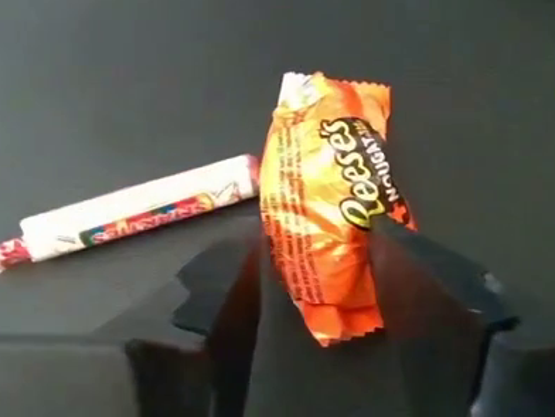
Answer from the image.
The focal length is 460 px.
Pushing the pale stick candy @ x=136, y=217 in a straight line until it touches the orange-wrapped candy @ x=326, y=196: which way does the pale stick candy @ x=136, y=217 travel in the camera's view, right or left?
right
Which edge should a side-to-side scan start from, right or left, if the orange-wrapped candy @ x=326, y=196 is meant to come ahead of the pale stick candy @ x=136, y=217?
right
